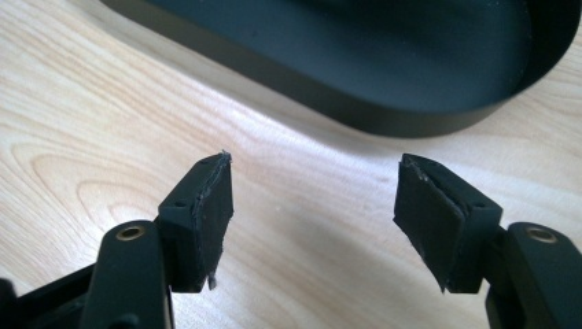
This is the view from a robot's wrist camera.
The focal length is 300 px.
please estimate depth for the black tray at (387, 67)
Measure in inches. I'd say 6.4 inches.
